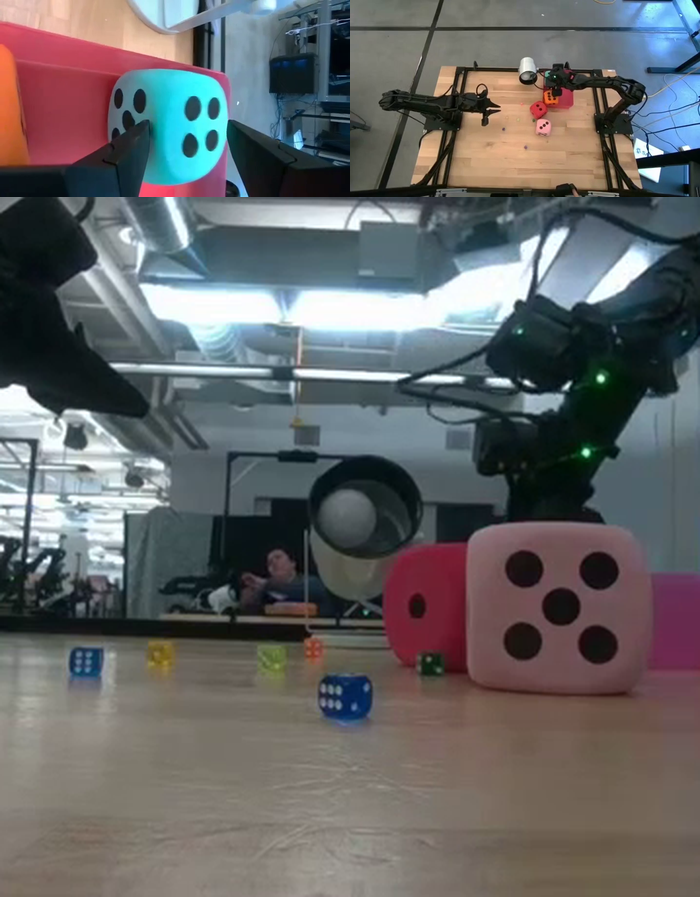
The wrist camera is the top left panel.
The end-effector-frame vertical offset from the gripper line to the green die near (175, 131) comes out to 4 mm down.
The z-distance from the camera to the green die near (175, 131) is 112 mm.
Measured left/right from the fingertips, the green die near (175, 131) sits 10 mm left.
